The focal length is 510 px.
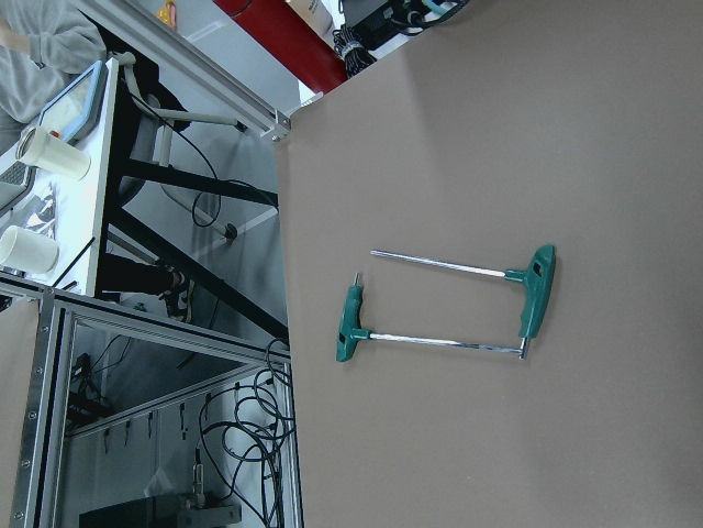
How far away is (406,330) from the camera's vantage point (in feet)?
1.699

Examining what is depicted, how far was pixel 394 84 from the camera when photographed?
64.0 centimetres

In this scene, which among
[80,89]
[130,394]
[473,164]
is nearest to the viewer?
[473,164]

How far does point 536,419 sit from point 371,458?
164 mm

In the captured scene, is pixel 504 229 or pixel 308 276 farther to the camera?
pixel 308 276

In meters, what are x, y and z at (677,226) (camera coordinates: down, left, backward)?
(-0.032, -0.258, -0.404)

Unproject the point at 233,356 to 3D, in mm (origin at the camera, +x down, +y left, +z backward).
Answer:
(236, 311, -1339)

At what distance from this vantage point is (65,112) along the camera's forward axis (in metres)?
1.392

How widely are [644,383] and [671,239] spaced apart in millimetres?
116

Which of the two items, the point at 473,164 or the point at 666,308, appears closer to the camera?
the point at 666,308

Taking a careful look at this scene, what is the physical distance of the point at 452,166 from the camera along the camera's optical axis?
549mm

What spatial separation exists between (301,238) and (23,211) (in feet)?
3.604

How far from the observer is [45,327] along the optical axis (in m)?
0.965

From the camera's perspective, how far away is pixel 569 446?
1.313 ft

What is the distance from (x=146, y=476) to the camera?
5.304ft

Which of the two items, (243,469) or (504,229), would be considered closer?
(504,229)

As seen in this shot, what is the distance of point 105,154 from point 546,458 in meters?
1.182

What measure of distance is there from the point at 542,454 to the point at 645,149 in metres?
0.272

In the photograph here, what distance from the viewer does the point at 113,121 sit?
4.213ft

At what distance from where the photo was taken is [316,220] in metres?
0.642

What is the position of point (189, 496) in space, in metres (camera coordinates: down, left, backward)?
(0.607, 0.430, -1.350)

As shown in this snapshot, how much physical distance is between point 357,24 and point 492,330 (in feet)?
1.676

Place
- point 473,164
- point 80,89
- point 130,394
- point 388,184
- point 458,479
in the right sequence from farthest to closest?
point 130,394
point 80,89
point 388,184
point 473,164
point 458,479
